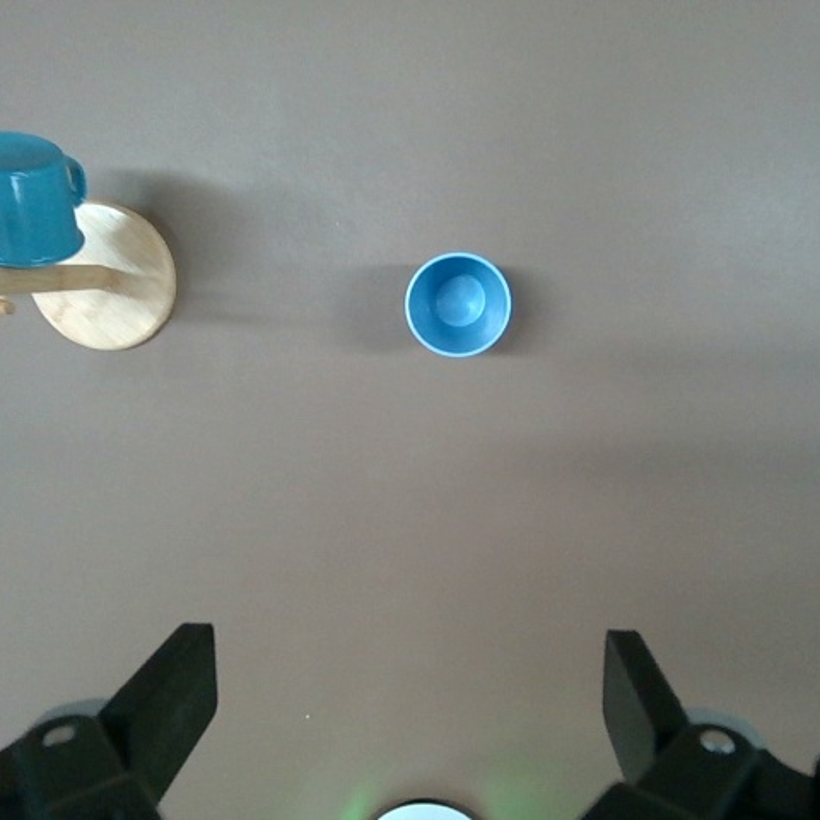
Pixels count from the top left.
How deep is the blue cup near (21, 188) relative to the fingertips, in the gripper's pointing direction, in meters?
0.277 meters
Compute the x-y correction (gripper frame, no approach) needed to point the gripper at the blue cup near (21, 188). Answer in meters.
left: 0.269 meters and up: 0.186 meters
